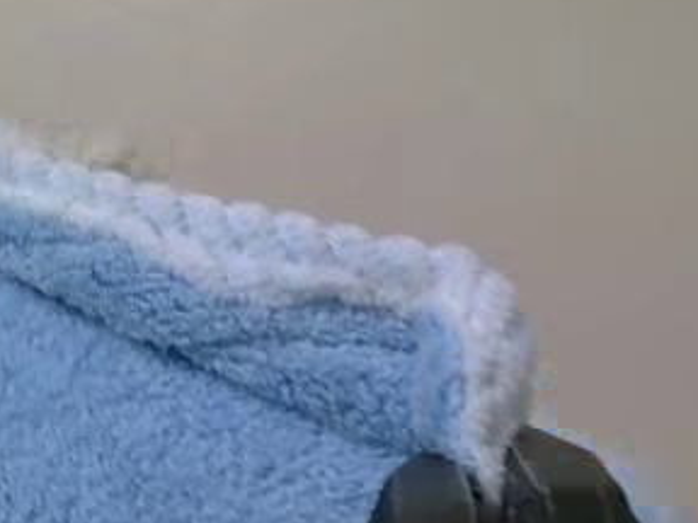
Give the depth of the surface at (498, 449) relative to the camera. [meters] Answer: 0.088
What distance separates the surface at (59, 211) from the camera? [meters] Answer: 0.132
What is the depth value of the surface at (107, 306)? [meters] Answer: 0.124
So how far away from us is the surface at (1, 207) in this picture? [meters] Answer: 0.136
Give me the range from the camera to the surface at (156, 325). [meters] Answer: 0.120
